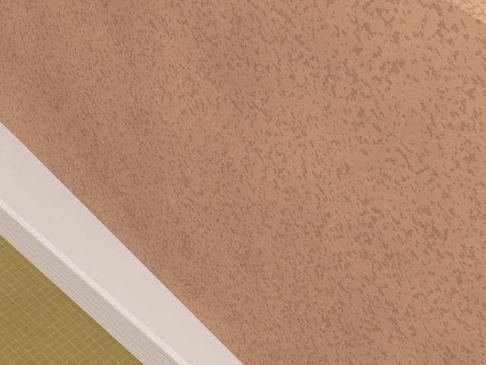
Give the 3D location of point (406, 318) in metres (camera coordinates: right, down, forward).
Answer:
(0.049, 0.041, 0.314)

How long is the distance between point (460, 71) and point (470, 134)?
1.7 centimetres

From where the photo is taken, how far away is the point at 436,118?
26.0 cm

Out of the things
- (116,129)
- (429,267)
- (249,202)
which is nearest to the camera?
(429,267)

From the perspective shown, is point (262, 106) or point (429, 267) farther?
point (262, 106)

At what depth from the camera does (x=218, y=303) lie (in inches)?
16.72

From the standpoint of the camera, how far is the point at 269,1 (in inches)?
11.61

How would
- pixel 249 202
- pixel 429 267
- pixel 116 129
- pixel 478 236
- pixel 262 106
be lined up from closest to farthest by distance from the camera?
pixel 478 236
pixel 429 267
pixel 262 106
pixel 249 202
pixel 116 129

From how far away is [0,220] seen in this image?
1.692 ft

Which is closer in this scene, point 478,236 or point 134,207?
point 478,236

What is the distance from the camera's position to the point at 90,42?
40.8 centimetres

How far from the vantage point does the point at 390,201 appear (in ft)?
0.959

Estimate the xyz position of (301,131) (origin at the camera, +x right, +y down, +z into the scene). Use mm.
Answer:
(18, -15, 313)

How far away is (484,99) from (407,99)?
0.090 ft

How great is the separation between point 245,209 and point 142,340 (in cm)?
11.5

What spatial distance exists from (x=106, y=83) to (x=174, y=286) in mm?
98

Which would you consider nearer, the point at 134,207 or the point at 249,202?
the point at 249,202

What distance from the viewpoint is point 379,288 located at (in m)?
0.319

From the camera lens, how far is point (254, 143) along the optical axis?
340 mm

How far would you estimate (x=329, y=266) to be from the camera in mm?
337

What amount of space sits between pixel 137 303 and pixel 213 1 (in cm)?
18.0

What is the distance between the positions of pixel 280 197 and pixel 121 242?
6.24 inches

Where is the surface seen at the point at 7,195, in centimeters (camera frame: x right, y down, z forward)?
(-11.5, 0.6, 50.8)
